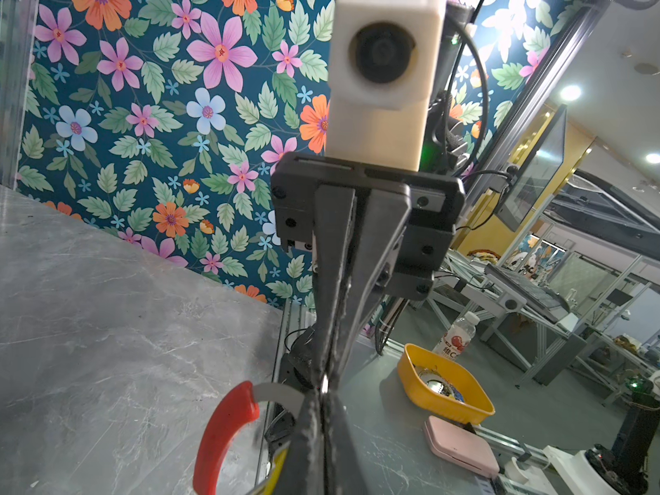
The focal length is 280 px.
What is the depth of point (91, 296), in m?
0.49
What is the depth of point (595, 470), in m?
0.67
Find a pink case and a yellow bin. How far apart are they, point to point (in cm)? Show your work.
Pink case: at (453, 444), depth ≈ 57.7 cm
Yellow bin: at (473, 411), depth ≈ 66.3 cm
Offset in the image plane ≈ 8.9 cm
Depth offset = 66.3 - 57.7 = 8.6 cm
Distance = √(offset in the image plane² + depth offset²) = √(8.9² + 8.6²) = 12.4 cm
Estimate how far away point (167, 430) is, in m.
0.38
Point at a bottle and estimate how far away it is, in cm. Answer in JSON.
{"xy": [459, 334], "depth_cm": 84.2}
